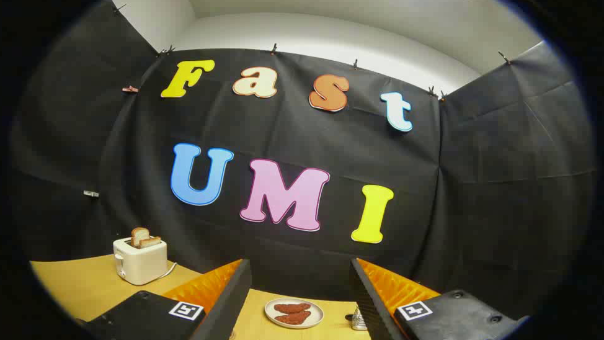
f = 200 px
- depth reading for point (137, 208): 32 inches.
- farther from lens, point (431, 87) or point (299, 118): Point (431, 87).
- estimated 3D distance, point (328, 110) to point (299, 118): 6 inches.
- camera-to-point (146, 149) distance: 34 inches.
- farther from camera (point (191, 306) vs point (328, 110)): Point (328, 110).
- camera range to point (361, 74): 39 inches.
